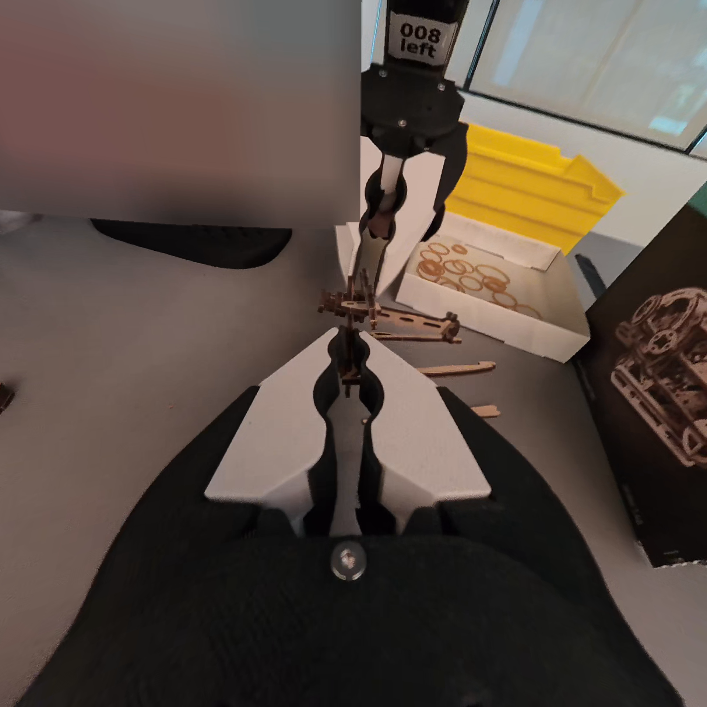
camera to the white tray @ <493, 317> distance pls 26.8 cm.
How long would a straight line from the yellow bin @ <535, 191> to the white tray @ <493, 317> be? About 19.6 cm, straight-line.
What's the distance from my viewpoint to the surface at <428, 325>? 16.7 cm.
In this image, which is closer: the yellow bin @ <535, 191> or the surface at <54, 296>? The surface at <54, 296>, it seems.
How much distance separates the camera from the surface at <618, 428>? Depth: 20.9 cm.
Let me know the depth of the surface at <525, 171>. 33.6 cm from the camera.
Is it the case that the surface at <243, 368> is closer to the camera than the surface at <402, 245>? no
